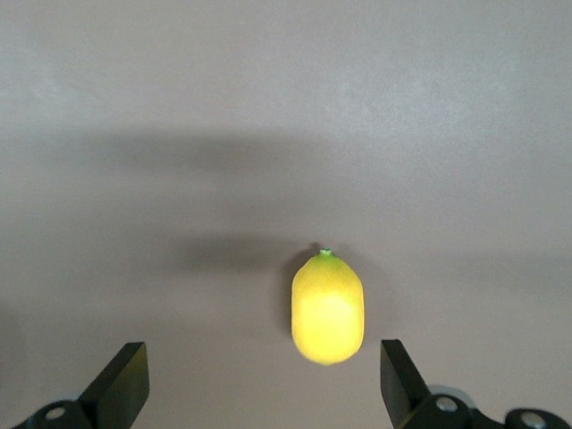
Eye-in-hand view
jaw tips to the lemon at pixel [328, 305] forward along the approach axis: 4.5in
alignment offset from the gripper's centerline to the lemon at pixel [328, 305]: Right by 1.5in, down by 1.1in
